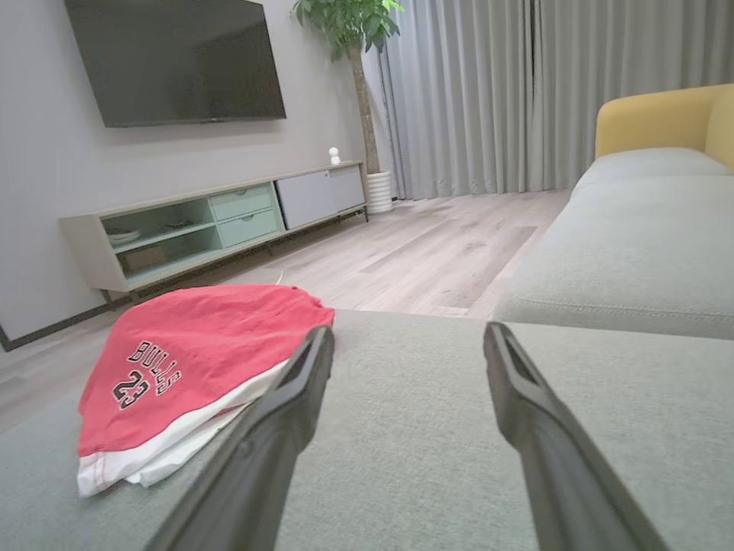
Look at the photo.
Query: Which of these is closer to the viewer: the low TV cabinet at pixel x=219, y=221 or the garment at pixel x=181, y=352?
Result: garment
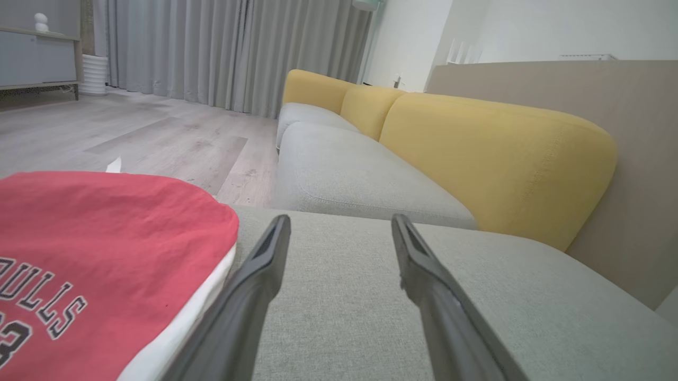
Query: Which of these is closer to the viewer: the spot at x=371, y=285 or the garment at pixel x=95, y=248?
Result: garment at pixel x=95, y=248
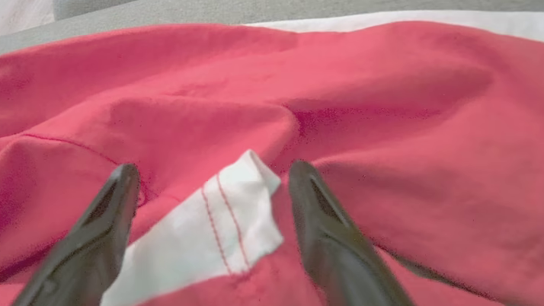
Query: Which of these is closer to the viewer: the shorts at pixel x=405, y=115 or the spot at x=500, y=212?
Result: spot at x=500, y=212
